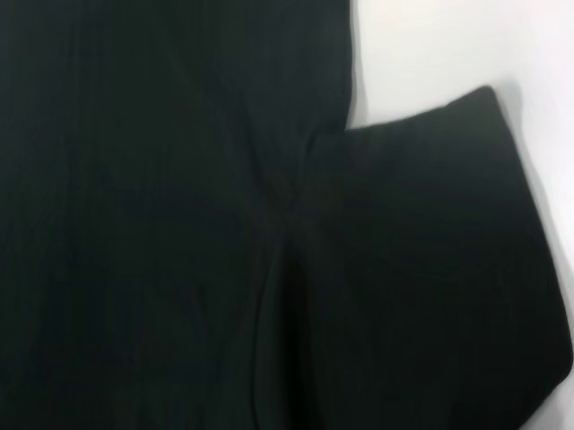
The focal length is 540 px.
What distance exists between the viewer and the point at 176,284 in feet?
1.064

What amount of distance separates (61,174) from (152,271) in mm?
143

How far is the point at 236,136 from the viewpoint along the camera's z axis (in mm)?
322

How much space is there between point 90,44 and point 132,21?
51 millimetres

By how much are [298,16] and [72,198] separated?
21.7cm

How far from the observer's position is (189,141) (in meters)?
0.345

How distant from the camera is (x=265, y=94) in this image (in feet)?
1.038

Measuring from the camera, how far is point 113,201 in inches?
14.88

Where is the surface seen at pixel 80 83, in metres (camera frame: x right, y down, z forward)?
(-0.170, -0.106, 0.439)

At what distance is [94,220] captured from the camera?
1.266 ft

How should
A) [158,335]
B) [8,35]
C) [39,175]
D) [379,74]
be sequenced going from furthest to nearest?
[8,35]
[39,175]
[158,335]
[379,74]

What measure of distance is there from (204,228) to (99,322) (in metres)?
0.104

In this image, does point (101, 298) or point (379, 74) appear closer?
point (379, 74)

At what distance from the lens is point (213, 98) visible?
1.122ft

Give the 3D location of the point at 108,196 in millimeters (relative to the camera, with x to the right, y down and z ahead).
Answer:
(-128, -14, 383)

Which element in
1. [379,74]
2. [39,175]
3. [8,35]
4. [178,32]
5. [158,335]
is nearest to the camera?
[379,74]

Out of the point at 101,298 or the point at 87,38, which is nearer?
the point at 101,298

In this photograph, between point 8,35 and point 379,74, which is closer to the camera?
point 379,74

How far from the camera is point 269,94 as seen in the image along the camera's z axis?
0.314m

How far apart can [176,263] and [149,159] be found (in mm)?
81

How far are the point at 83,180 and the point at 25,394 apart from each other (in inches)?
6.21

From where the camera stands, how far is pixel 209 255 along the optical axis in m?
0.314

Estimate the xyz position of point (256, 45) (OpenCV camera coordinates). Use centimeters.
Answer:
(-2.1, -10.4, 33.0)
